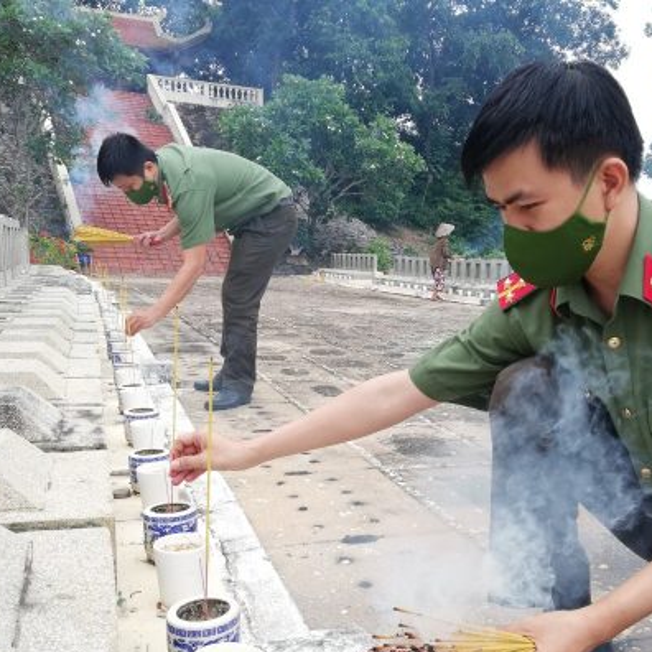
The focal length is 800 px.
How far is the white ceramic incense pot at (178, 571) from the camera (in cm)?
203.3
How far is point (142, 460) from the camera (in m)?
2.79
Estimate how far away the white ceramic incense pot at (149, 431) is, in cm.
323.6
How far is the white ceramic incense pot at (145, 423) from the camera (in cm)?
334.6
